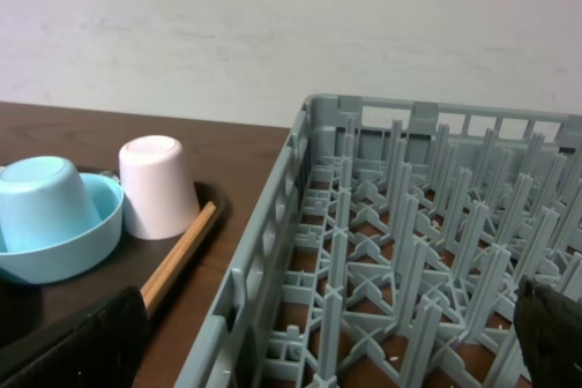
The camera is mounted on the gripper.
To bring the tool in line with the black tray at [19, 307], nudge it left.
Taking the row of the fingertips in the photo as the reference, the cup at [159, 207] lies above it.
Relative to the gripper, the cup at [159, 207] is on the left.
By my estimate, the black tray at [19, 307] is 0.286 meters from the camera.
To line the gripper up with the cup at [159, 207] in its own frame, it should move 0.152 meters left and 0.097 meters down.
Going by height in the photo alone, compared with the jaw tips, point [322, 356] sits lower.
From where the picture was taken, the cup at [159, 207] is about 0.347 meters away.
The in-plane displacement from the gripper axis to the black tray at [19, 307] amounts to 0.235 meters left and 0.139 meters down.
